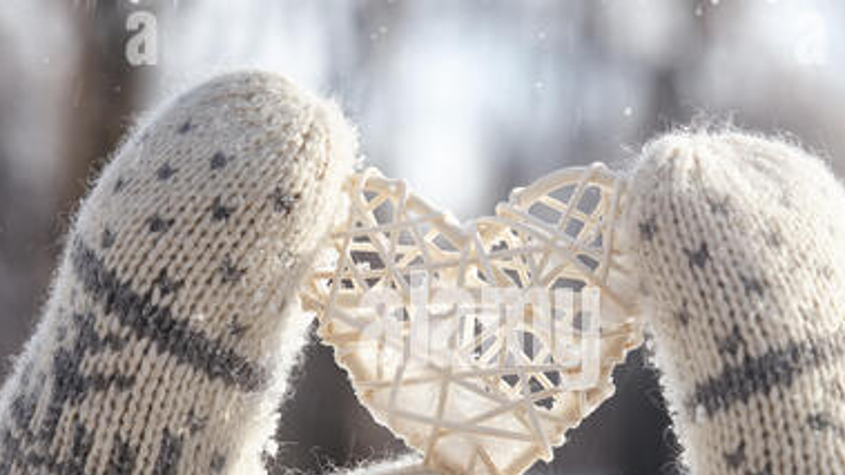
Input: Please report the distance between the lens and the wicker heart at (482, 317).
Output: ~607mm.
